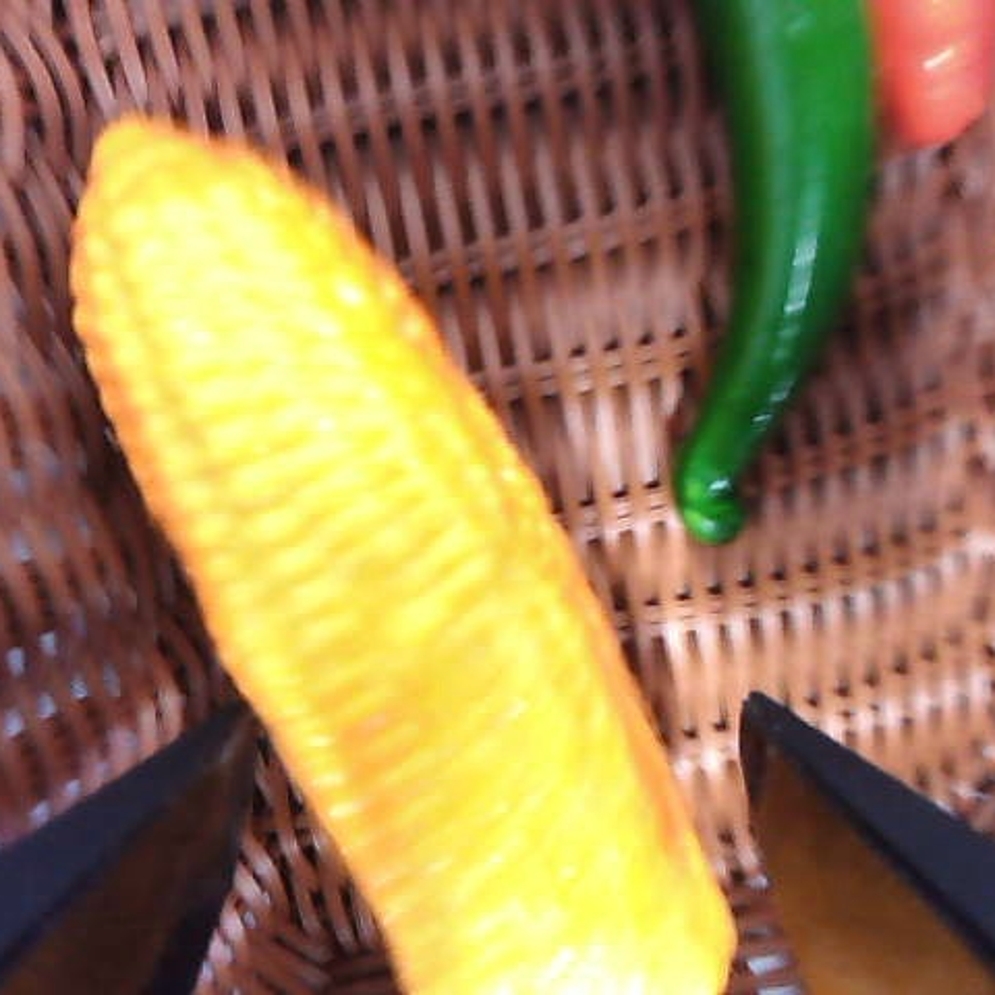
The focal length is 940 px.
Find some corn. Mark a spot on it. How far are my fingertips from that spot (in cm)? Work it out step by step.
Where the fingertips would meet: at (507, 724), depth ~ 12.3 cm
Corn: at (405, 624), depth ~ 10.9 cm
Forward = object depth - fingertip depth = 10.9 - 12.3 = -1.4 cm
Right of the fingertips ~ -1.2 cm
Down from the fingertips ~ -1.5 cm
Distance = sqrt(forward**2 + right**2 + down**2) = sqrt((-1.4)**2 + (-1.2)**2 + (-1.5)**2) = 2.4 cm
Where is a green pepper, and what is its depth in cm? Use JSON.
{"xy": [776, 272], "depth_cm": 13.3}
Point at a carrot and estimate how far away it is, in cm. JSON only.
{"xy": [931, 63], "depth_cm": 13.3}
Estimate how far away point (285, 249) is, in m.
0.114
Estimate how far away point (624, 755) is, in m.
0.118
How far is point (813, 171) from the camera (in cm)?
12.8
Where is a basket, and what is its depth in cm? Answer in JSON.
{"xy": [446, 208], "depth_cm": 14.8}
